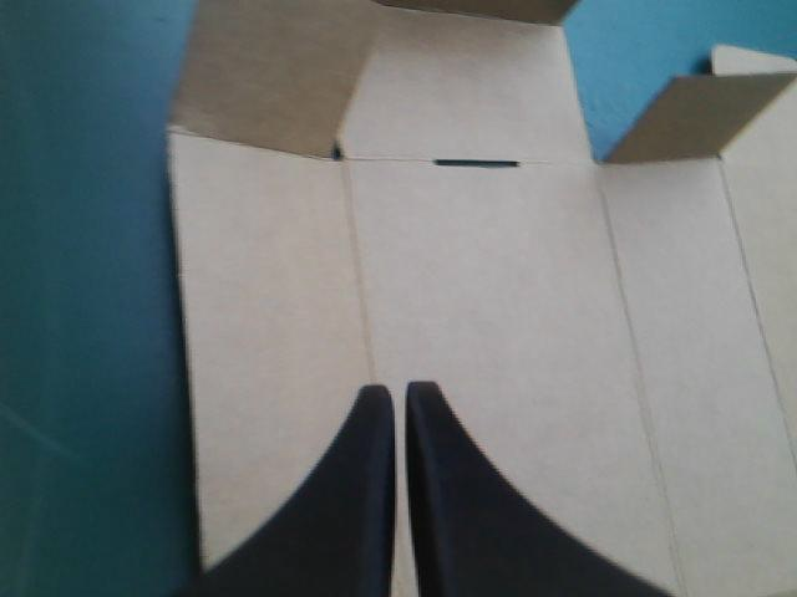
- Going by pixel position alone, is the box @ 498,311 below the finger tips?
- No.
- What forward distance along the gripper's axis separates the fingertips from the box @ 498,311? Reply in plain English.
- 9.5 inches forward.
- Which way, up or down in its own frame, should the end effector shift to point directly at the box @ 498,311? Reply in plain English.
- Shift down.
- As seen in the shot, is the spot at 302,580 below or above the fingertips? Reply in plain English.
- The spot at 302,580 appears below the fingertips in the shot.
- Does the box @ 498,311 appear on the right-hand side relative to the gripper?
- yes
